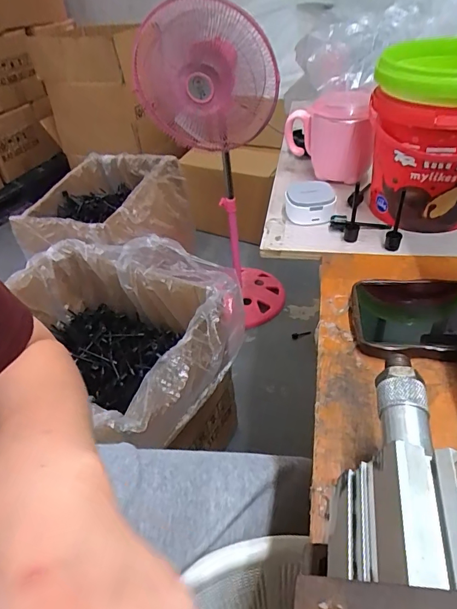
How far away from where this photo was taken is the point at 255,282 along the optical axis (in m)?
1.482

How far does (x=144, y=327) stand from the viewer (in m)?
0.950

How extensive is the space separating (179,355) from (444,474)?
21.26 inches

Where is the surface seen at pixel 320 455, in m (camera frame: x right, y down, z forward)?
(0.057, 0.094, 0.265)

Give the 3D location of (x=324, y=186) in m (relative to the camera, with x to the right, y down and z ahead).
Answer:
(0.109, -0.134, 0.477)

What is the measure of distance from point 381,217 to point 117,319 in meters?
0.702

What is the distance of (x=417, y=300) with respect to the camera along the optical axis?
491 millimetres

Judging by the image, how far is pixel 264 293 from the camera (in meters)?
1.432

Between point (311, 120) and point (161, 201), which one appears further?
point (161, 201)

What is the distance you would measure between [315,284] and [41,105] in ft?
5.782

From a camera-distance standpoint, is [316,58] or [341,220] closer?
[341,220]

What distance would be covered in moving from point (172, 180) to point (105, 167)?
0.281 meters

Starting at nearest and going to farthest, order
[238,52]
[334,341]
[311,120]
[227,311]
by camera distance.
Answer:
[334,341] → [311,120] → [227,311] → [238,52]

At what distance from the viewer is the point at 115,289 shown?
3.107ft

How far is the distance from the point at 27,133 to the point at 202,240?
4.126 feet

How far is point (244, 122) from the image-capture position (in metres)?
1.136

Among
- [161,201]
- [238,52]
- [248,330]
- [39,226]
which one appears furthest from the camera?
[248,330]

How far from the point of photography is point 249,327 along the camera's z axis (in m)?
1.363

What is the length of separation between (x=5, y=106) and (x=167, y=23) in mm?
1520

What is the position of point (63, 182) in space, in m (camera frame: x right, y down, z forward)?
(-0.514, -0.381, 1.305)

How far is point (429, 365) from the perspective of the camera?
304 millimetres

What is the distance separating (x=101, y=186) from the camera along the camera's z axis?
4.661 ft

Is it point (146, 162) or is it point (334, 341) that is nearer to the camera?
point (334, 341)
